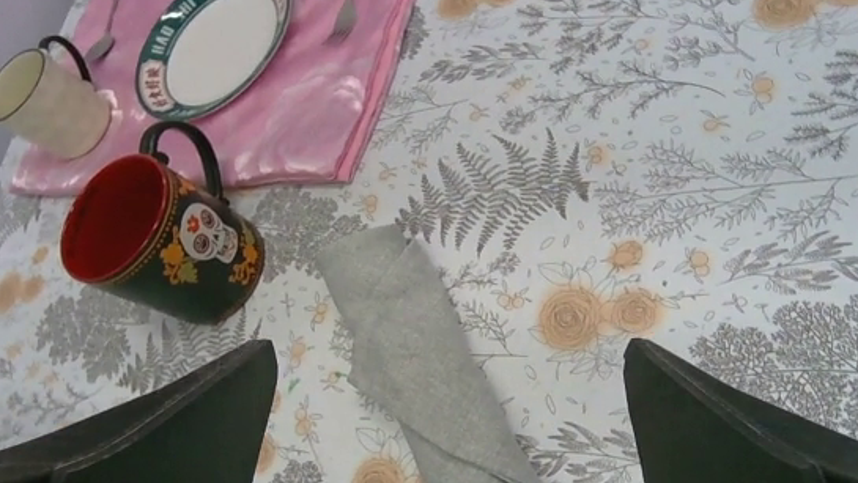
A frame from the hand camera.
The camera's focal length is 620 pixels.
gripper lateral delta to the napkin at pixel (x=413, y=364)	2.6 cm to the left
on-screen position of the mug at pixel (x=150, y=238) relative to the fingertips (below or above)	above
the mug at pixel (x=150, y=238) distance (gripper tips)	34.7 cm
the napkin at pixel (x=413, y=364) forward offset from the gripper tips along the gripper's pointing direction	13.2 cm
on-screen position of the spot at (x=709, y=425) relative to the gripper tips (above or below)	below
